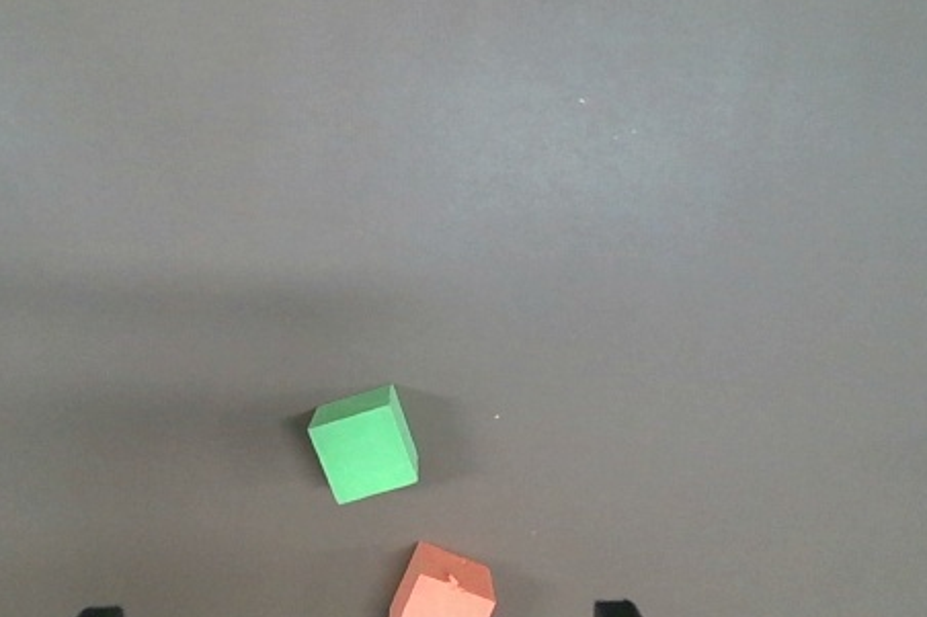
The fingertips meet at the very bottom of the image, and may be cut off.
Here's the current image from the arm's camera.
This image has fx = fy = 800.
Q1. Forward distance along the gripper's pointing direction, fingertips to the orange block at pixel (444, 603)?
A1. 384 mm

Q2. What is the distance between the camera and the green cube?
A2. 548 mm

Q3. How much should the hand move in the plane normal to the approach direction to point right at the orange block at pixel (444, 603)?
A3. 35 mm right and 186 mm down

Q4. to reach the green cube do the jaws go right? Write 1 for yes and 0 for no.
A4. 0

